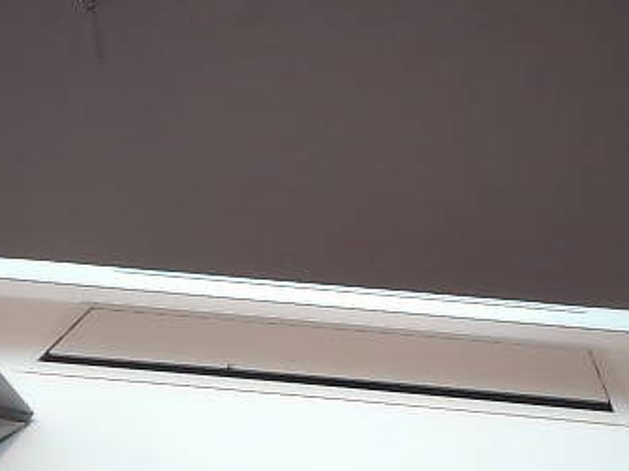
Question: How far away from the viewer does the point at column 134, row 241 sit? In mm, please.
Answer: 667 millimeters

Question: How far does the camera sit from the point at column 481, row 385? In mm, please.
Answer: 551 millimeters

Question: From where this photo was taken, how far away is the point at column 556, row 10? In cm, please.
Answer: 57.2 centimeters

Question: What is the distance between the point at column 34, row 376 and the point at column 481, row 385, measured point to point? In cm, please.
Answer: 28.4 centimeters

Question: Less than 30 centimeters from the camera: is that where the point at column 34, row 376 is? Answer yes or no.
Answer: no

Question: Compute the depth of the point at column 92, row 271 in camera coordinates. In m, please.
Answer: 0.681 meters

